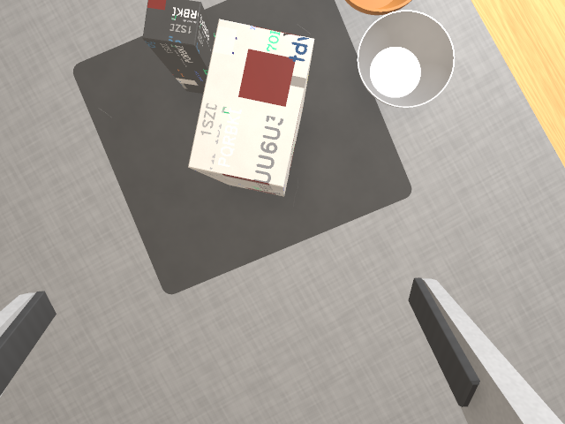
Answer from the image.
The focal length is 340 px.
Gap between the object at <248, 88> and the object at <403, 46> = 77 millimetres
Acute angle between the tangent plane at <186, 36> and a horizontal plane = 0°
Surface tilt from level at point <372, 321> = 0°
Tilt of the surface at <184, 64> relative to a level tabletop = 90°
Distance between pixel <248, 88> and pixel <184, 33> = 111 millimetres
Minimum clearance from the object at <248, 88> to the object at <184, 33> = 33 millimetres
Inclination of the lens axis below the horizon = 89°
